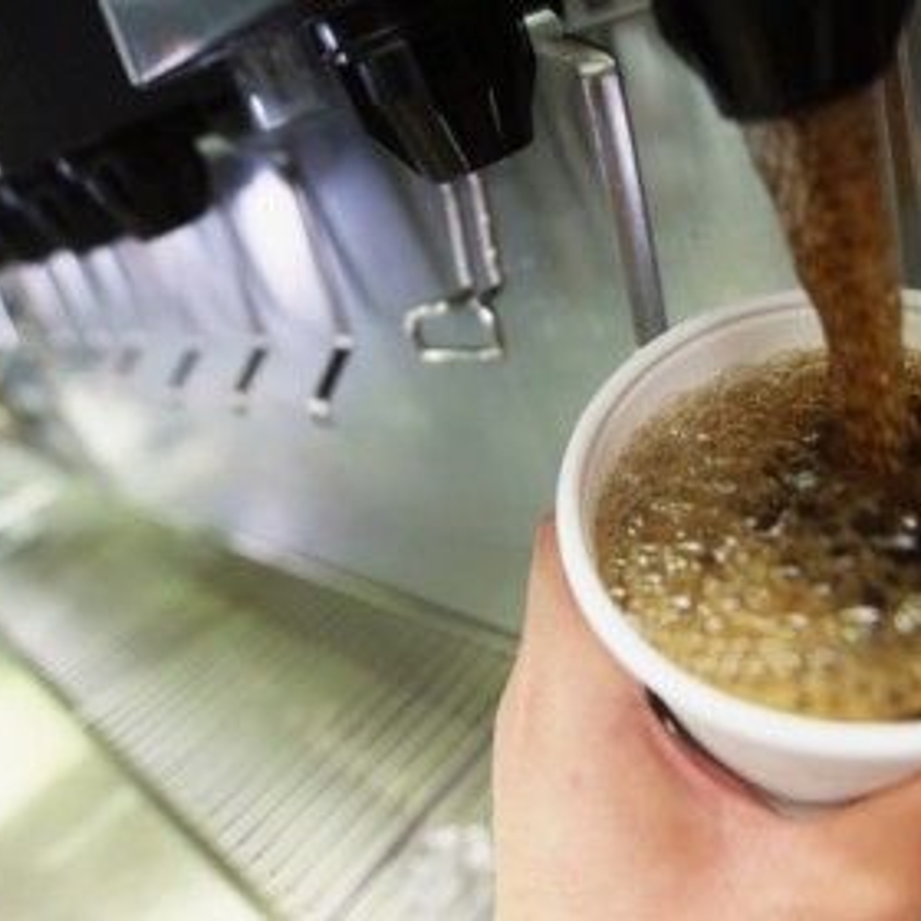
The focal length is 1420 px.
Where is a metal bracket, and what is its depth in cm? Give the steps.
Position in the image: (613, 169)
Endpoints: (550, 14), (662, 330)
Span in pixels = √((662 - 550)² + (330 - 14)²) = 335 px
Physical span ≈ 7.2 cm
Depth = focal length · physical span / span in pixels = 1420 · 7.2 / 335 = 30.5 cm
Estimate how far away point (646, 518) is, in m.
0.221
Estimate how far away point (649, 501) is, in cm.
22.4
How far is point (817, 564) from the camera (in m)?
0.206
